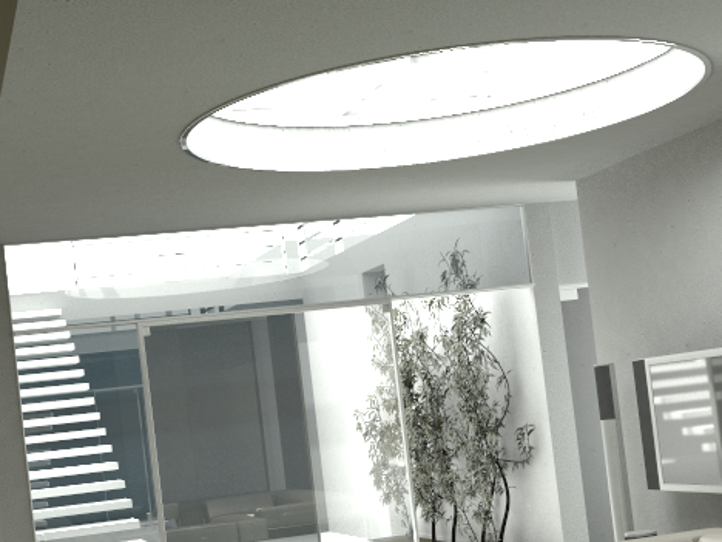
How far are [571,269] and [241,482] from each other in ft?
9.54

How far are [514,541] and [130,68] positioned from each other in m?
6.57

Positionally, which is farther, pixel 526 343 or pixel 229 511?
pixel 526 343

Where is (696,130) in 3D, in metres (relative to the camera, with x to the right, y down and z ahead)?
(1.86, -0.77, 7.85)

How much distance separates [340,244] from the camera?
377 inches

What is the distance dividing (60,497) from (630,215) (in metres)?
4.04

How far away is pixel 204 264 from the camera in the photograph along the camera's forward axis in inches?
365

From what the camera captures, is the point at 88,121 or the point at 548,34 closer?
the point at 548,34

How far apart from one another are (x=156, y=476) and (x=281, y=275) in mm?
1624

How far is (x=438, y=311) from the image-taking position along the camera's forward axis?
10.7 metres

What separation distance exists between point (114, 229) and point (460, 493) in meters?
3.65

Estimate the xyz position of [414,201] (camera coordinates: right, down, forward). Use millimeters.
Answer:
(351, -458, 9255)

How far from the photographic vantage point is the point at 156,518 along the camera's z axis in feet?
29.3

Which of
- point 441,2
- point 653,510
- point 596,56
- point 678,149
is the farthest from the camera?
point 653,510

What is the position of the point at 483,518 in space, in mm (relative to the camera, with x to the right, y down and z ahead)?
(980, 1974, 10904)

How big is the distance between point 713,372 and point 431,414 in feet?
16.2

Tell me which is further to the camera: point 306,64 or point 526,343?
point 526,343

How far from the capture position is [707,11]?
5.33 m

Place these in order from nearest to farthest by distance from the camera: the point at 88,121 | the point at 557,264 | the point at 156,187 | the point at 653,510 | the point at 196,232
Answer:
the point at 88,121
the point at 156,187
the point at 653,510
the point at 196,232
the point at 557,264

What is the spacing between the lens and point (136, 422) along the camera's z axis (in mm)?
8986

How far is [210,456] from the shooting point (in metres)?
9.06

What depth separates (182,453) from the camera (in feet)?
29.5

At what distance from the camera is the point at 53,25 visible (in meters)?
4.41
